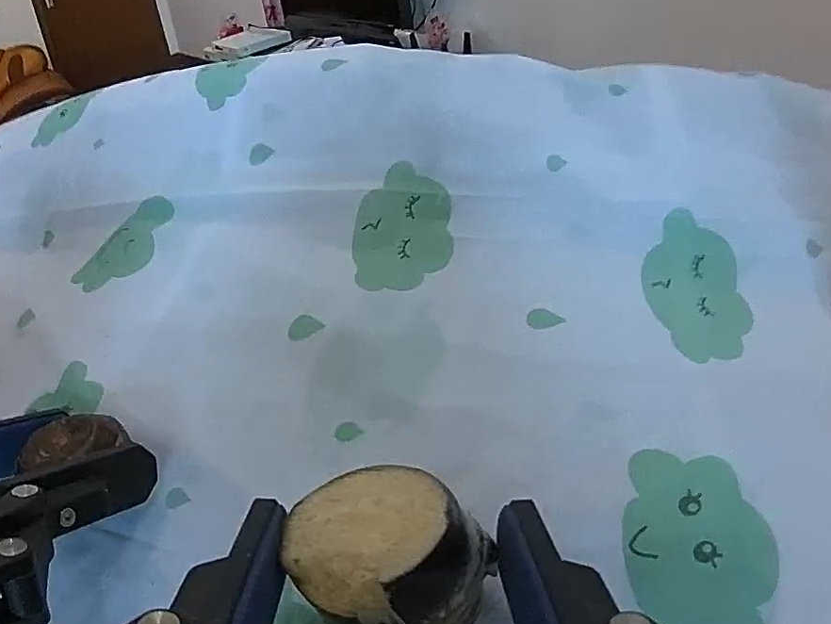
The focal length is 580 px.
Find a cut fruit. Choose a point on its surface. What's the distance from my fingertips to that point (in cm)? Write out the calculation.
Where the fingertips would meet: pixel (394, 526), depth ≈ 12.9 cm
Cut fruit: pixel (387, 569), depth ≈ 9.8 cm
Forward = object depth − fingertip depth = 9.8 − 12.9 = -3.1 cm
Right of the fingertips ≈ -0.2 cm
Down from the fingertips ≈ -0.1 cm
Total distance = √(forward² + right² + down²) = √((-3.1)² + (-0.2)² + (-0.1)²) = 3.1 cm
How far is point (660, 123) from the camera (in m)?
0.209
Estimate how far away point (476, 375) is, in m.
0.185
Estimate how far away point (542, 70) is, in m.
0.235
